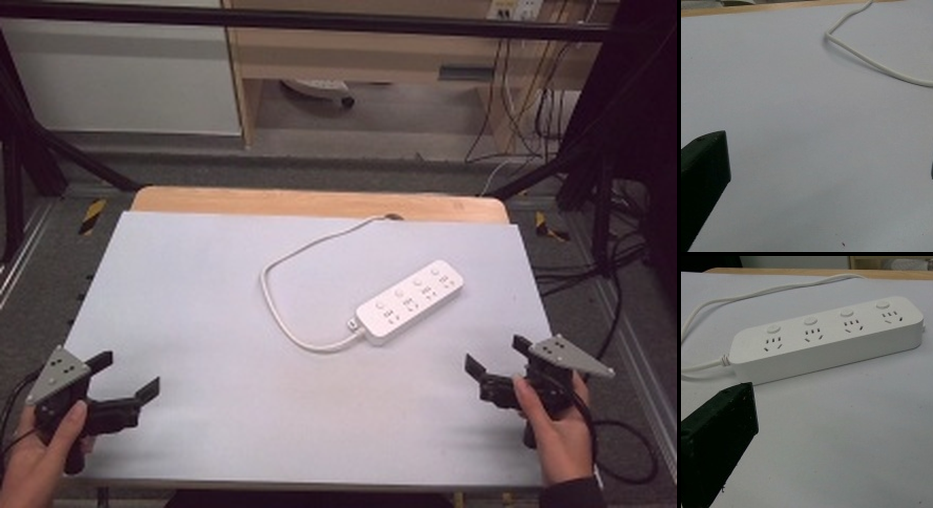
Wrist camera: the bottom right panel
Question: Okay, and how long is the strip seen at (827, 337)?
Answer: 200 mm

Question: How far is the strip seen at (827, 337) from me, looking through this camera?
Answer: 228 mm

